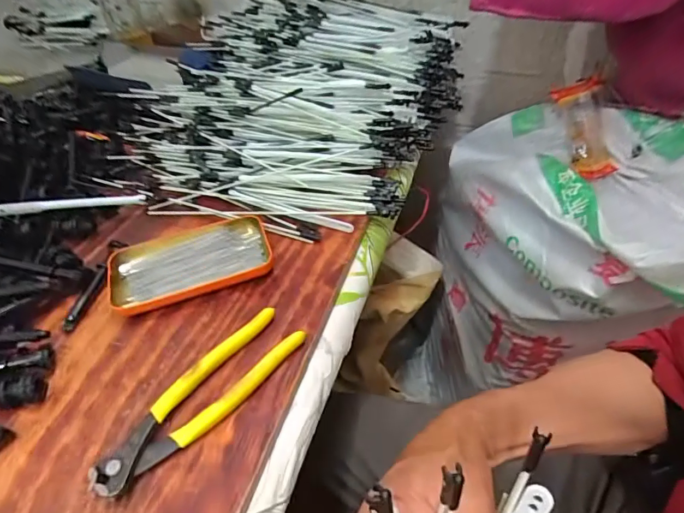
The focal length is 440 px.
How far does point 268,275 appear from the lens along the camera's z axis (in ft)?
1.33

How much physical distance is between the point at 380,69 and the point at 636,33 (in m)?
0.33

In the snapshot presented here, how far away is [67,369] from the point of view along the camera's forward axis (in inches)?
14.01

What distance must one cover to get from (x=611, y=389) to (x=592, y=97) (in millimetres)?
487

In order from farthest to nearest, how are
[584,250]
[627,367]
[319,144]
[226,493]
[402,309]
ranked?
[402,309], [584,250], [319,144], [627,367], [226,493]

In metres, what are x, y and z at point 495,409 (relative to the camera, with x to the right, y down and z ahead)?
(0.102, 0.102, 0.291)

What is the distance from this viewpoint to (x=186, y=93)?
0.51m

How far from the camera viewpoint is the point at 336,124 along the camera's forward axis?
48.9 centimetres

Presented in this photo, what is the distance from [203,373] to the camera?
13.00 inches

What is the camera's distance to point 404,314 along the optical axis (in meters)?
0.66

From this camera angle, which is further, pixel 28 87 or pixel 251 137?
pixel 28 87

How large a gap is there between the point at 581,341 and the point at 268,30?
62.8cm

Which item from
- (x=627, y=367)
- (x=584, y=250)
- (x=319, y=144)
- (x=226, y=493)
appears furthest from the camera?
(x=584, y=250)

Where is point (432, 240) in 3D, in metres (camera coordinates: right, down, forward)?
(0.225, -0.040, 1.083)

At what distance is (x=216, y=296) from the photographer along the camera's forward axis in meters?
0.40

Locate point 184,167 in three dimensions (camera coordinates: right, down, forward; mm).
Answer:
(-181, -102, 501)

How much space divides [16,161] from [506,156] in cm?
64.9

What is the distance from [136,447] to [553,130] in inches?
26.46

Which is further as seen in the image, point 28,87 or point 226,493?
point 28,87

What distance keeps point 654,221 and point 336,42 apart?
0.46 meters

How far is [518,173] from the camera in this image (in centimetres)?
63.3

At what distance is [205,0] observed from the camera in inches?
36.89

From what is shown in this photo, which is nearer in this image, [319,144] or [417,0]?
[319,144]
